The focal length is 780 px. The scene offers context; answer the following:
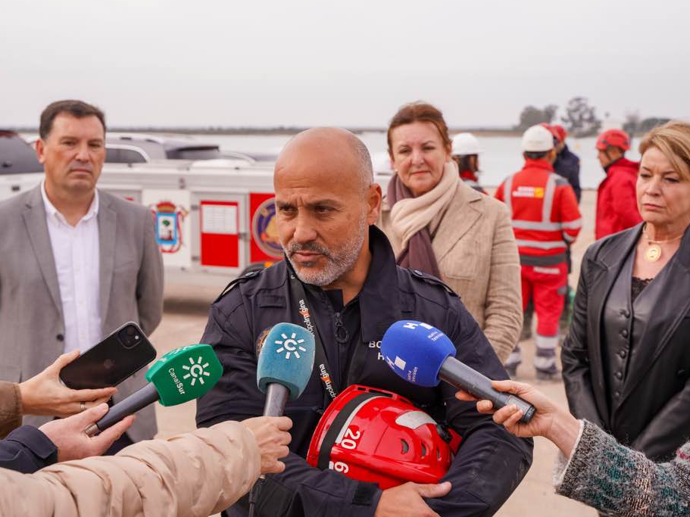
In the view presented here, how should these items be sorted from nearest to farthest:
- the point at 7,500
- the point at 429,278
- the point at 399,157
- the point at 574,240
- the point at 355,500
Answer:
the point at 7,500 < the point at 355,500 < the point at 429,278 < the point at 399,157 < the point at 574,240

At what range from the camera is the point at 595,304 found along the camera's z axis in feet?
10.5

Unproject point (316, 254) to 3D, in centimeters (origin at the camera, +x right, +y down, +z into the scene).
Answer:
(-8, -1, 224)

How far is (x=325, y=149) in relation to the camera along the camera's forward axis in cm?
224

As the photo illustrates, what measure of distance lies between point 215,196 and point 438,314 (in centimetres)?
662

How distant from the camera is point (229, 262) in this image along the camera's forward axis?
344 inches

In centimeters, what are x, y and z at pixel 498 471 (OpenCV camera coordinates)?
(40, 55, 202)

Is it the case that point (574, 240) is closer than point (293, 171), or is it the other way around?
point (293, 171)

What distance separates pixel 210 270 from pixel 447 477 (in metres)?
7.09

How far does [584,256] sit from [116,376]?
2.08 m

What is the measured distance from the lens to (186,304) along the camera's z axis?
10.2 metres

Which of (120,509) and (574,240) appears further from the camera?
(574,240)

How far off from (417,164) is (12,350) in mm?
2049

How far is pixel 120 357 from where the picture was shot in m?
2.25

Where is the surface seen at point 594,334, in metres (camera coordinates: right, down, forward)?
(1.02, 0.31, 3.18)

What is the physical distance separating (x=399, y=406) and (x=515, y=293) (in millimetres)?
1739

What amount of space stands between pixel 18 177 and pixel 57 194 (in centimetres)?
764

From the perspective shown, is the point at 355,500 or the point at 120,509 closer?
the point at 120,509

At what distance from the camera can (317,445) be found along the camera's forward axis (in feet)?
6.55

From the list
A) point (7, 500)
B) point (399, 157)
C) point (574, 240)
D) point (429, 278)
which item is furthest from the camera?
point (574, 240)

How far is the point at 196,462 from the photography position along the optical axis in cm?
164

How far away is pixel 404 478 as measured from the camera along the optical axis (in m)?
1.98

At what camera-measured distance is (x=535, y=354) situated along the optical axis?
7338mm
